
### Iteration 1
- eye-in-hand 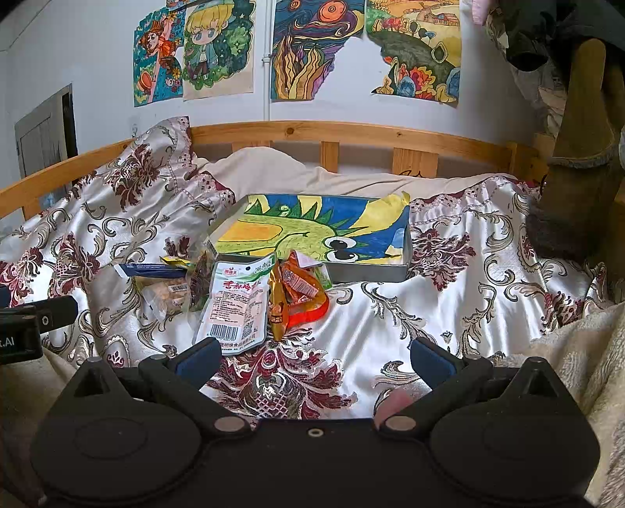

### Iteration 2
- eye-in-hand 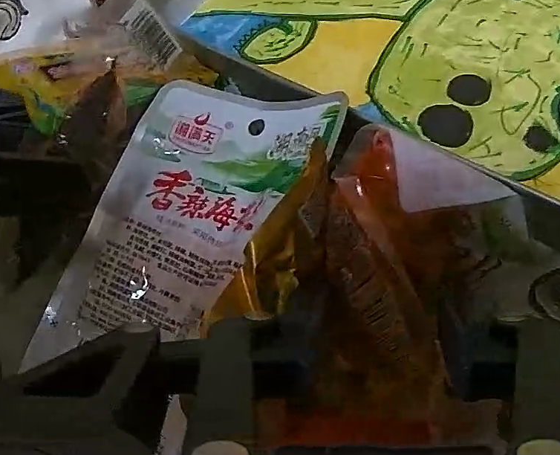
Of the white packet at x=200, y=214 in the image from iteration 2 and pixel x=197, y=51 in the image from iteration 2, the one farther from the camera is pixel x=197, y=51 in the image from iteration 2.

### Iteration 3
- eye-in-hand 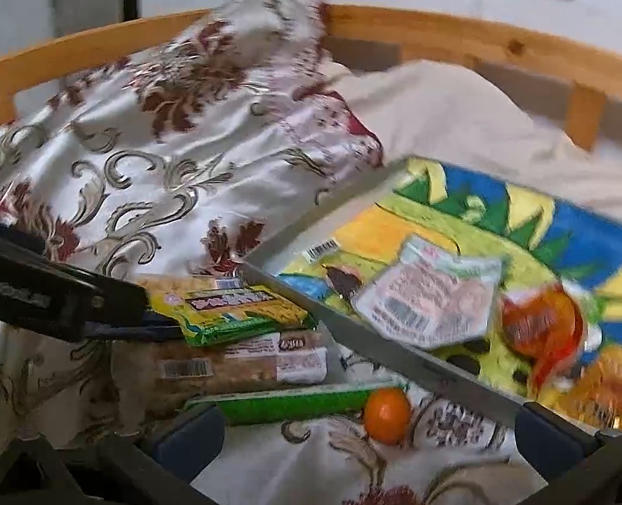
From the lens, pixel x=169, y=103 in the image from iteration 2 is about 9.1 inches away.

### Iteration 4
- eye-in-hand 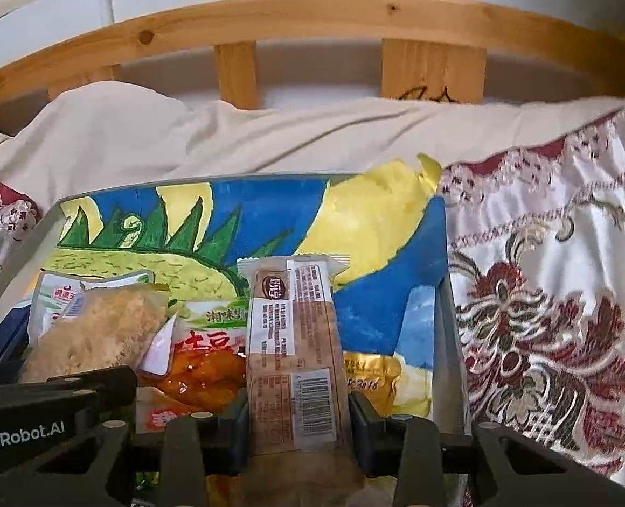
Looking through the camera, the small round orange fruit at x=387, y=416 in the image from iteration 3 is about 9.6 inches away.
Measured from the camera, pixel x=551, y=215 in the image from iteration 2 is 6.6 inches away.
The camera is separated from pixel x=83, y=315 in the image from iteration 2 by 8.0 inches.
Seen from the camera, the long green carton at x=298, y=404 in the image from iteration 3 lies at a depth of 10.1 inches.
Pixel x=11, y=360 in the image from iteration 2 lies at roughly 8.4 inches from the camera.
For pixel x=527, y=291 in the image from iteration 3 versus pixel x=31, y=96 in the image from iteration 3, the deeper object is pixel x=31, y=96 in the image from iteration 3.
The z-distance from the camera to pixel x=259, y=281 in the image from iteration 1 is 14.8 inches.
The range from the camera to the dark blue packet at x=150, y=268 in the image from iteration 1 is 13.7 inches.
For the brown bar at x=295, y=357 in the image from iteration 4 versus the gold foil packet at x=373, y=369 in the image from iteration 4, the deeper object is the gold foil packet.
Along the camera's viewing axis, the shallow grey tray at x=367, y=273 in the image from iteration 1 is 15.4 inches out.
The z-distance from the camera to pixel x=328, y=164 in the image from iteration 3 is 18.9 inches.
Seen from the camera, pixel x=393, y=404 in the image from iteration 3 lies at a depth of 9.7 inches.
